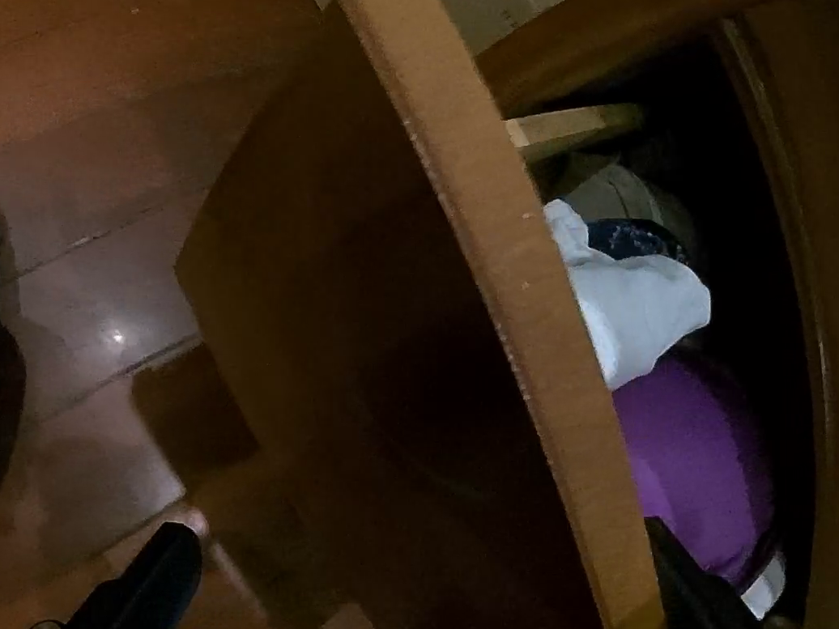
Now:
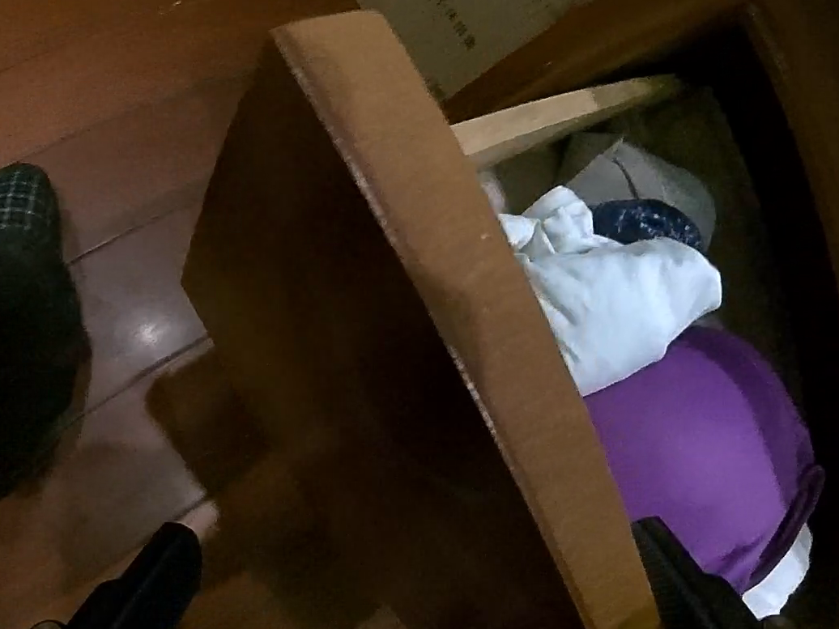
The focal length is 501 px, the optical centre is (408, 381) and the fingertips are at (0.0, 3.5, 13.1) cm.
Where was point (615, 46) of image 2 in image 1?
[566, 65]
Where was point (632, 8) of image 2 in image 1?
[587, 21]
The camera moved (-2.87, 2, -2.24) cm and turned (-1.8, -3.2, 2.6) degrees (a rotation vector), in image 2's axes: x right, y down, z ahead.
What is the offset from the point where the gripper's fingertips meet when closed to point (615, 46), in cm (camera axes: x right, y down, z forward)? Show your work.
Match in image 1: (566, 65)
Lens distortion: too large to triangulate
Depth ≈ 17.5 cm
Right of the camera ≈ 9.3 cm
Down from the camera ≈ -15.2 cm
Offset = (right, down, depth) − fingertips = (9.3, -15.2, 17.5) − (0.0, 3.5, 13.1) = (9.3, -18.7, 4.4) cm
Is that point where the fingertips would close? no
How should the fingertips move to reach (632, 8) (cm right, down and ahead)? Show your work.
Match in image 1: (587, 21)
Lens distortion: too large to triangulate
Depth ≈ 15.5 cm
Right of the camera ≈ 9.7 cm
Down from the camera ≈ -16.1 cm
Offset = (right, down, depth) − fingertips = (9.7, -16.1, 15.5) − (0.0, 3.5, 13.1) = (9.7, -19.6, 2.4) cm
Is that point where the fingertips would close? no
